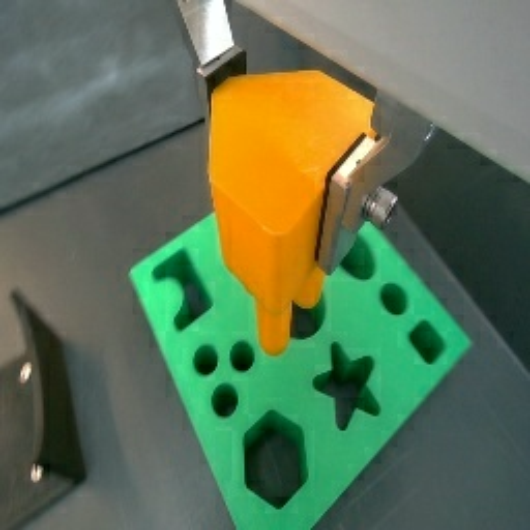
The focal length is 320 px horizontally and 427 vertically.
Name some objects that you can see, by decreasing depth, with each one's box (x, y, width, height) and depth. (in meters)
green shape sorting board: [130, 215, 340, 315], 0.301 m
black bracket: [0, 292, 85, 236], 0.231 m

